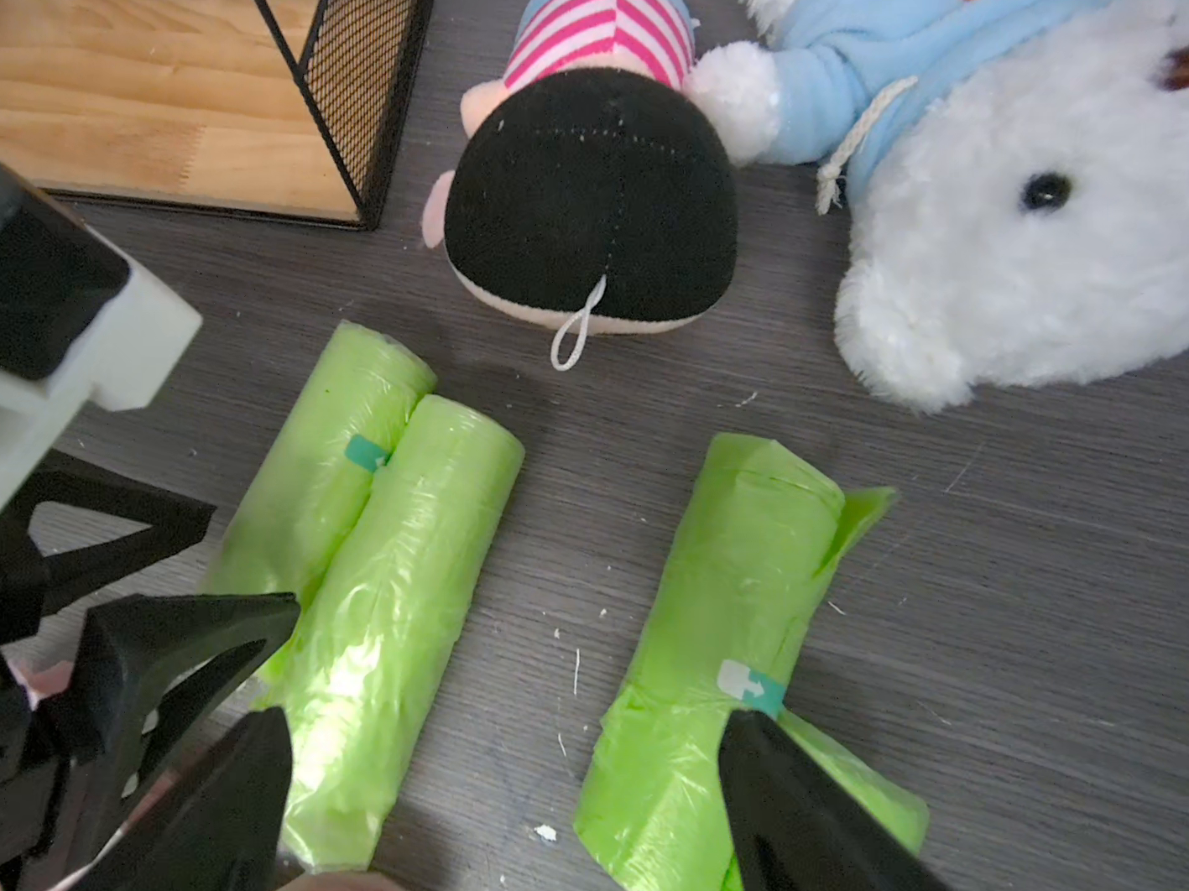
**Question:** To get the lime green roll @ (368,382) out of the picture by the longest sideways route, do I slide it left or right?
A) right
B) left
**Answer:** A

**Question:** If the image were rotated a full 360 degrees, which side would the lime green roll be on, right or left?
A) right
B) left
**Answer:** B

